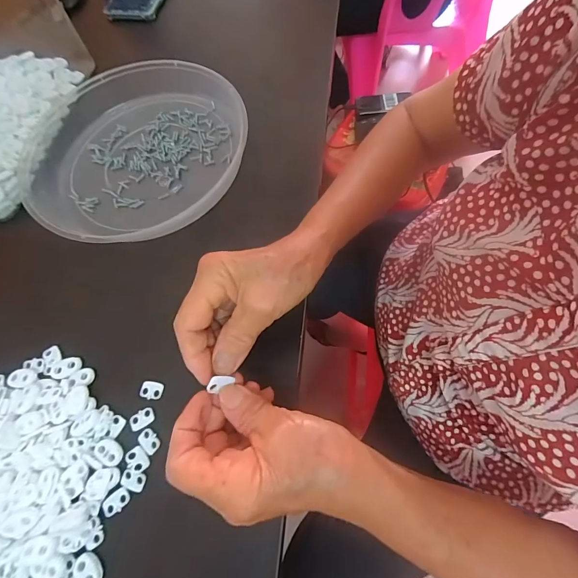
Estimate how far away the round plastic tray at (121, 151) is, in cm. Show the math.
Edges: (28, 156), (243, 156)
Physical size: about 24.2 cm
Size in the image = 243 - 28 = 215 px
Focal length: about 330 px
Depth = focal length * physical size / size in the image = 330 * 24.2 / 215 = 37.1 cm
